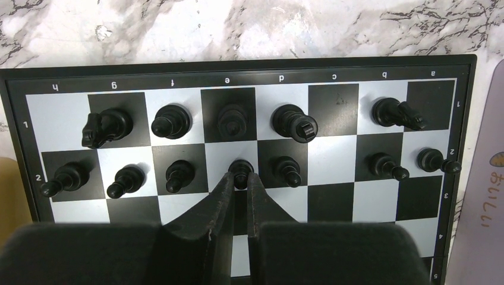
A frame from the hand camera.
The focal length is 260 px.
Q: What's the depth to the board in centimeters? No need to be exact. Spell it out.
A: fifteen centimetres
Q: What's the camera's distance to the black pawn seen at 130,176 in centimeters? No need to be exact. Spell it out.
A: fifteen centimetres
